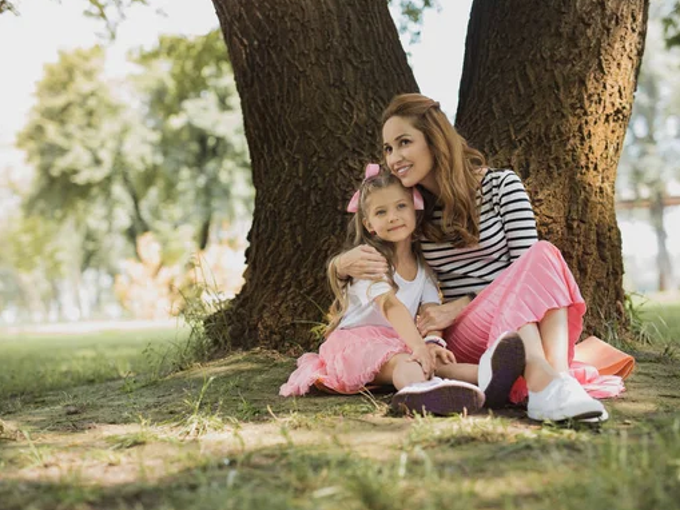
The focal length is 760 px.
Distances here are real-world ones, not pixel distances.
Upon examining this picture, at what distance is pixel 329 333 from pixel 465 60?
2528 mm

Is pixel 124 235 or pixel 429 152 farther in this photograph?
pixel 124 235

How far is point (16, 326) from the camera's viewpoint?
28.1 meters

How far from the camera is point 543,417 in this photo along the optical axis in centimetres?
273

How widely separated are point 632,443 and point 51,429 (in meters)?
2.33

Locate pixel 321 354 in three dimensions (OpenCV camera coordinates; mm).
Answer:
(-92, 493, 3770)

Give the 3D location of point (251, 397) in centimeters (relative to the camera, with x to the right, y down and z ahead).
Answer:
(-43, 69, 372)

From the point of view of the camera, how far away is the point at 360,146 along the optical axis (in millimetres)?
4852

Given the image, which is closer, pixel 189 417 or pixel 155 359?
pixel 189 417

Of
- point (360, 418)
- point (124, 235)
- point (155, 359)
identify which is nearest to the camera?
point (360, 418)

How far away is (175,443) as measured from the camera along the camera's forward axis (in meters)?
2.71

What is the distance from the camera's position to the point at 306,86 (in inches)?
191

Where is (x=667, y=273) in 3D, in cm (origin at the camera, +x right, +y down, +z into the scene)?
(1516, 83, 3516)

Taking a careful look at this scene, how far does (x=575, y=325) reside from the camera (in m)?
3.33

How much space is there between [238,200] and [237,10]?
2311cm

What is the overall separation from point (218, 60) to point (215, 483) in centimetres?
1105

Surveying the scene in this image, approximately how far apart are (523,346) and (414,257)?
1157 mm

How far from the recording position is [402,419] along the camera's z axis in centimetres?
294

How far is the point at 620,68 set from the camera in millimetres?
4942

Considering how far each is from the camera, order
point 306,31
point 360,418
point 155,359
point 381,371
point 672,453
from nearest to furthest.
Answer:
1. point 672,453
2. point 360,418
3. point 381,371
4. point 306,31
5. point 155,359

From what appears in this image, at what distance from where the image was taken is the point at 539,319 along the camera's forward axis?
307 centimetres

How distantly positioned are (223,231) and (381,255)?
2581 centimetres

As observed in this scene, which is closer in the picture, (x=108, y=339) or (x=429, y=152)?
(x=429, y=152)
